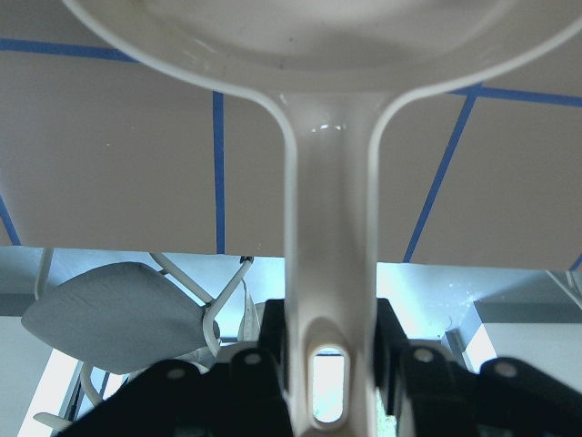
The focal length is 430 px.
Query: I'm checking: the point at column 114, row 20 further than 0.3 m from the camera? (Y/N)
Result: N
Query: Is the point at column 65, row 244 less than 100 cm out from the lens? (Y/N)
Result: Y
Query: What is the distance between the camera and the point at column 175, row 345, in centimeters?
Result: The point at column 175, row 345 sits about 135.4 cm away.
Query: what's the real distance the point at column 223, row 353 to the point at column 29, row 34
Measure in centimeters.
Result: Straight line: 35.6 cm.
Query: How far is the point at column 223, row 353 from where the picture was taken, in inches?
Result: It's 4.5 in away.
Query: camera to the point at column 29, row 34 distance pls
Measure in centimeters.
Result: The camera is 34.5 cm from the point at column 29, row 34.
